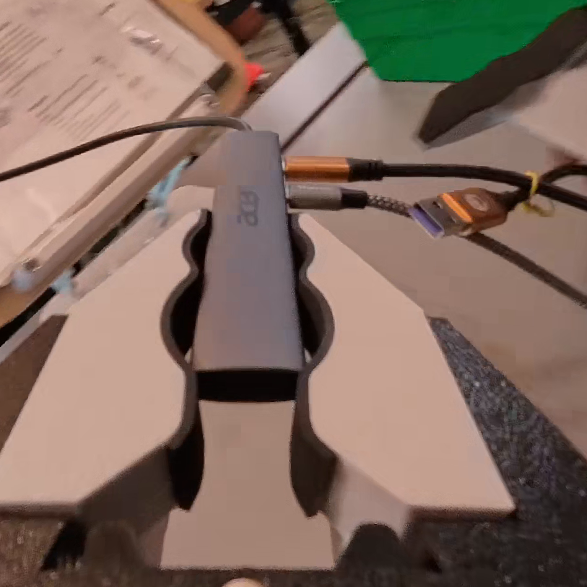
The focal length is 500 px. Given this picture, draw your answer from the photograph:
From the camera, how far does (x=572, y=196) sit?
186 mm

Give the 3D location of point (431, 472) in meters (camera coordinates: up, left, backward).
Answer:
(-0.024, -0.018, -0.071)

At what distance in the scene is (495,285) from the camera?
265mm

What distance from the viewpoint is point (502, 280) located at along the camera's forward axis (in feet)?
0.87

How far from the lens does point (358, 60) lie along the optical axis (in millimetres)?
596

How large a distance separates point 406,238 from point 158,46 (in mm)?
263

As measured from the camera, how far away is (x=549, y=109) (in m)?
0.19

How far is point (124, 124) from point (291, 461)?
14.00 inches

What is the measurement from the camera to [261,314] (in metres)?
0.10

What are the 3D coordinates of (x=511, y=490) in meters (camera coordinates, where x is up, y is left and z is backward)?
(-0.025, -0.028, -0.070)

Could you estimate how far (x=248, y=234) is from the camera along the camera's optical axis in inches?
4.80

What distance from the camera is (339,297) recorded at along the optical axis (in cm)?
10.2

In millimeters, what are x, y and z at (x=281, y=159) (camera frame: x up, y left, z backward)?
(46, 5, -164)

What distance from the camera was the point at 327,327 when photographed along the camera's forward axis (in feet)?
0.31
